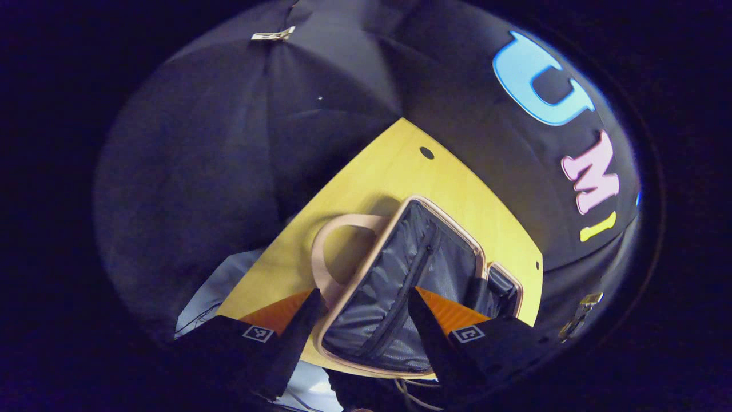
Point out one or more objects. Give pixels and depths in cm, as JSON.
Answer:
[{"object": "table", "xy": [389, 171], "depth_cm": 42.2}]

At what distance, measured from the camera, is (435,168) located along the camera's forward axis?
1.647 feet

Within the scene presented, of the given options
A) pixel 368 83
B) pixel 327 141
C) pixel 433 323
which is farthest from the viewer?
pixel 327 141

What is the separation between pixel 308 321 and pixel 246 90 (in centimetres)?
42.4

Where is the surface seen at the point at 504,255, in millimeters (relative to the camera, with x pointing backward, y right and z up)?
(-501, 500, -189)

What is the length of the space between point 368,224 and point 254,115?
1.167 feet

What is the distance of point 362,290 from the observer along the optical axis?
20.1 centimetres

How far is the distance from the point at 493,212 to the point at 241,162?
0.80 metres

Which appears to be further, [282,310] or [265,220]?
[265,220]

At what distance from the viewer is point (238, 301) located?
0.582 feet

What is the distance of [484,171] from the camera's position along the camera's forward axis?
1.766ft

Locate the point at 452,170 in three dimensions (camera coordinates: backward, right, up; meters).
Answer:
(-0.534, 0.281, 0.144)

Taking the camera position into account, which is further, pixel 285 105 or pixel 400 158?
pixel 400 158

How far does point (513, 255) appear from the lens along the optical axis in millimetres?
527

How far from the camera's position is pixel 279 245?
9.68 inches

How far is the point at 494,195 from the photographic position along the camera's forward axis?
1.937 feet

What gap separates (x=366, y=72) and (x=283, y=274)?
0.56 metres

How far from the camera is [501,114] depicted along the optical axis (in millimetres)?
325
